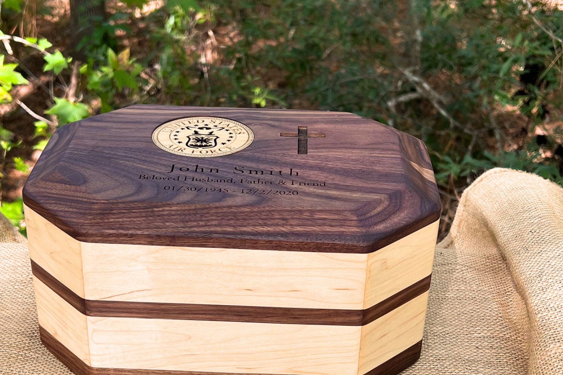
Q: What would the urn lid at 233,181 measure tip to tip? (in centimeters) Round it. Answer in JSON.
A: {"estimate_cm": 28}
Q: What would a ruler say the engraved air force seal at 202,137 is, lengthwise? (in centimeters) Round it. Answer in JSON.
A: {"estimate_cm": 8}
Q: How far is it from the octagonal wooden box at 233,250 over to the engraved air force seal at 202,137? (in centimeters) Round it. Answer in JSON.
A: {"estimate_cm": 14}
